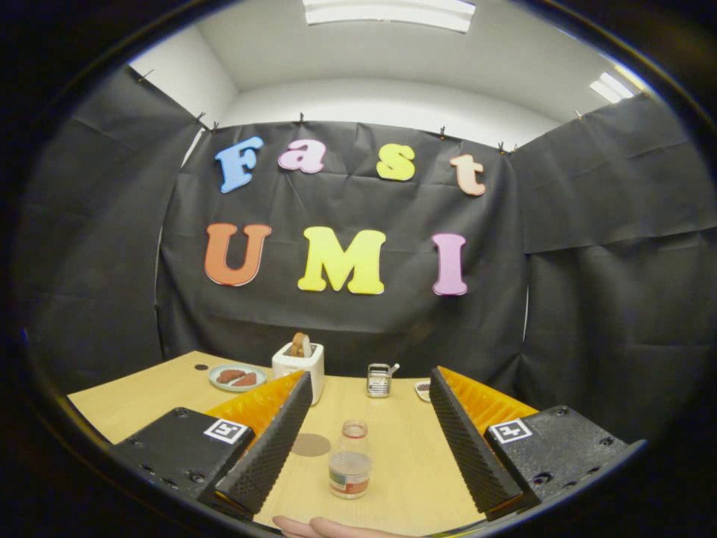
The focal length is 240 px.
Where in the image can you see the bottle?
(351, 470)

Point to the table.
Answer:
[402,478]

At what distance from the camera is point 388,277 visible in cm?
97.9

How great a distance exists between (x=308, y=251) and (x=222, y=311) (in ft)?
1.61

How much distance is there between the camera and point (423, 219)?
104.3 centimetres

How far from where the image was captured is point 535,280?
0.94 m

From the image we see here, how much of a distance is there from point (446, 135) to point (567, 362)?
4.896 ft

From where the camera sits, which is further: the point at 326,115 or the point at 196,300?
the point at 326,115

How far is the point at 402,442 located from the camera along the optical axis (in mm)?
409

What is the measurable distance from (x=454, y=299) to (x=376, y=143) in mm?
969

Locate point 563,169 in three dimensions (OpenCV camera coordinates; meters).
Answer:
(0.976, -0.575, 0.766)

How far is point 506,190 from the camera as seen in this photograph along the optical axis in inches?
42.80

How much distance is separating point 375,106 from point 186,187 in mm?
1262

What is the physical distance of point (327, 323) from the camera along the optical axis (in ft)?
3.07

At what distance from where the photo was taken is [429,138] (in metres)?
1.15

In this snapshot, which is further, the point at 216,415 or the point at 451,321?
the point at 451,321

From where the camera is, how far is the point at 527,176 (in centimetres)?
100.7

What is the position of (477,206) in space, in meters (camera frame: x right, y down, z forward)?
(0.573, -0.354, 1.057)

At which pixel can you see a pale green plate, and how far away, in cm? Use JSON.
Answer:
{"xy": [237, 378], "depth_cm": 65.8}

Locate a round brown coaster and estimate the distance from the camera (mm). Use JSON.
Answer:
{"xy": [311, 444], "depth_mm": 395}

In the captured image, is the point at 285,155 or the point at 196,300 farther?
the point at 285,155

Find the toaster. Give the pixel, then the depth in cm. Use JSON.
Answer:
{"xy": [299, 365], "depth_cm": 57.6}
